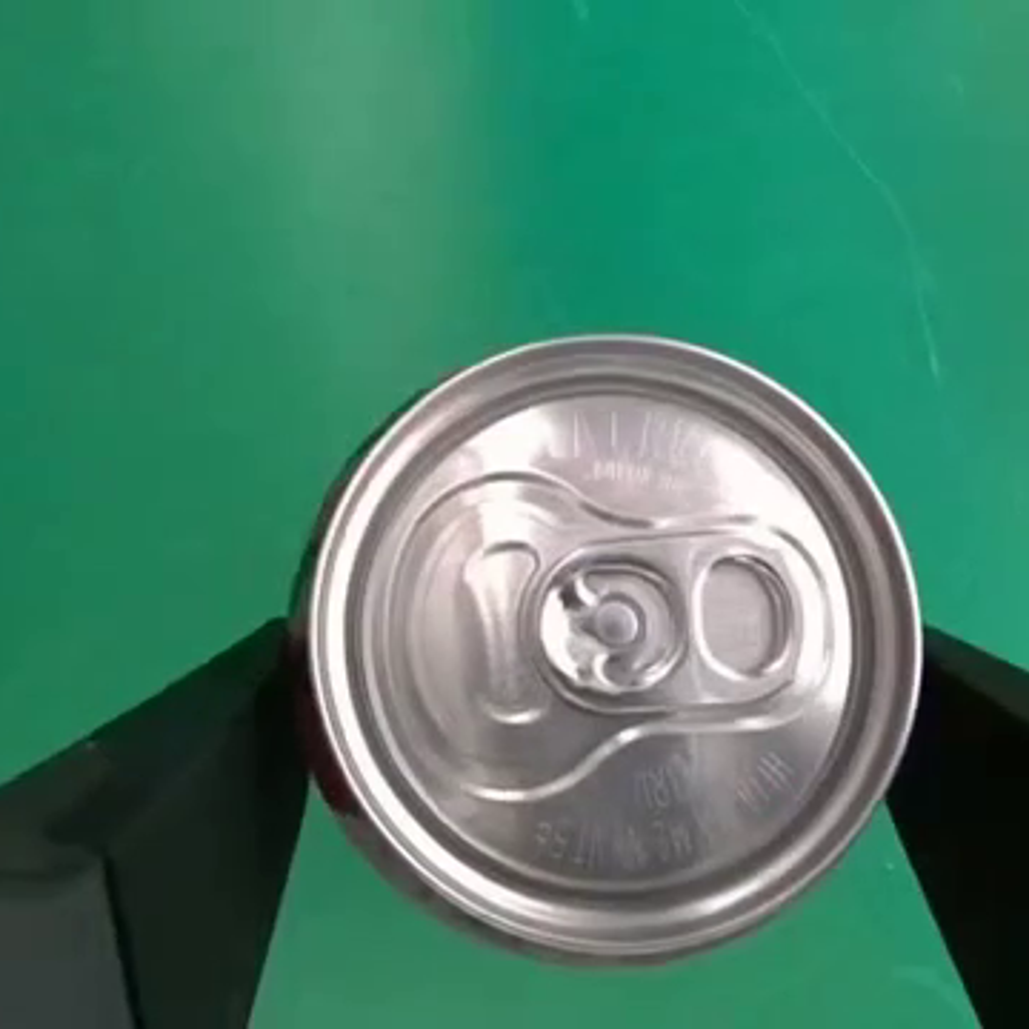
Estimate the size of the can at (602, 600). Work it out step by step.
True size: about 5.8 cm
Endpoints: (554, 340), (668, 958)
Size in pixels = sqrt((668 - 554)^2 + (958 - 340)^2) = 628 px
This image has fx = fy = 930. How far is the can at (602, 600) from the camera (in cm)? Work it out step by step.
Depth = focal length * true size / size in pixels = 930 * 5.8 / 628 = 8.6 cm
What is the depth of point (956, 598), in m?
0.204
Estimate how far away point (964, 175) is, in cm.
22.4
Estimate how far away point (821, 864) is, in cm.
8.3
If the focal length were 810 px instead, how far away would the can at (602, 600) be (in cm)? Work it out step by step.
Depth = focal length * true size / size in pixels = 810 * 5.8 / 628 = 7.5 cm
